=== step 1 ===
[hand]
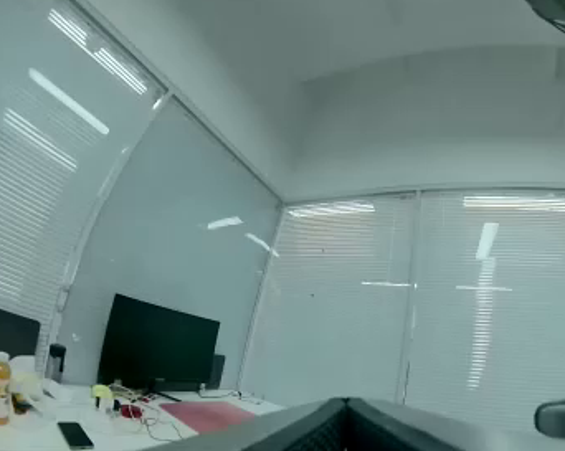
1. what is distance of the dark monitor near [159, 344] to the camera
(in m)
1.13
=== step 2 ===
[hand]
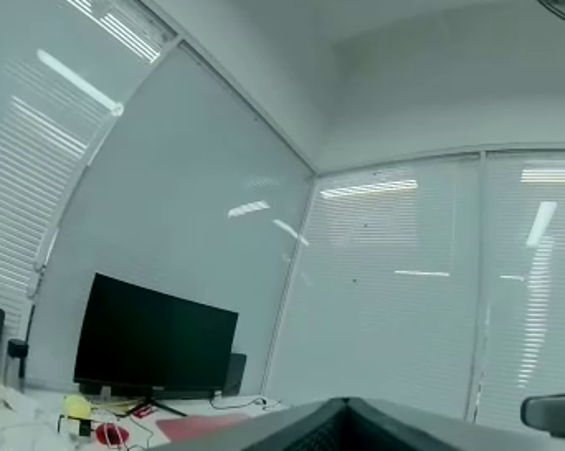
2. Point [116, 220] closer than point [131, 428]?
no
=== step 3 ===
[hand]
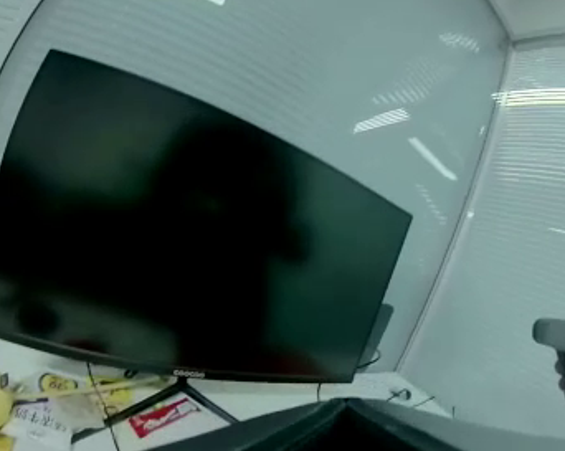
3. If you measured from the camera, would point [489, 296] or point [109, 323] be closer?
point [109, 323]
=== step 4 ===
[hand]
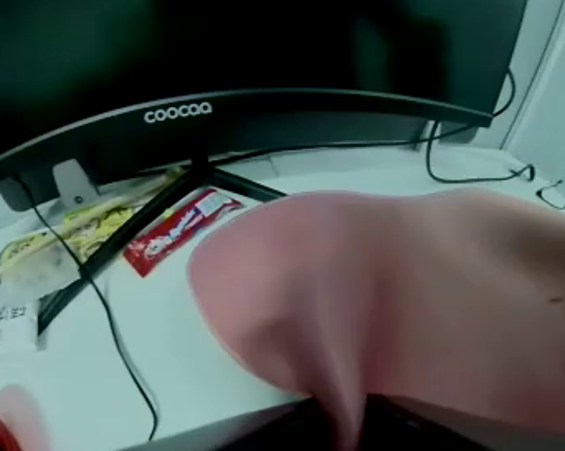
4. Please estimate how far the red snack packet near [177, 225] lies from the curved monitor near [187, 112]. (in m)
0.10
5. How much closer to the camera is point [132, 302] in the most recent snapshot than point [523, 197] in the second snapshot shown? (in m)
0.76
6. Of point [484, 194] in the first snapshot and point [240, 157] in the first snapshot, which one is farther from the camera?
point [240, 157] in the first snapshot
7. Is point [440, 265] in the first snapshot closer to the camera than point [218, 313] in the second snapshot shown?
no
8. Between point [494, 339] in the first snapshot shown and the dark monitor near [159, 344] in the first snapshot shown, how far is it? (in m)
1.78
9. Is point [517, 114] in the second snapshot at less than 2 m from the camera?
yes
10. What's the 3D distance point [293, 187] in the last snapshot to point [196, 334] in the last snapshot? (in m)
0.19
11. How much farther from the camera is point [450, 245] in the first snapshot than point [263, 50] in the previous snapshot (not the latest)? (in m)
0.87
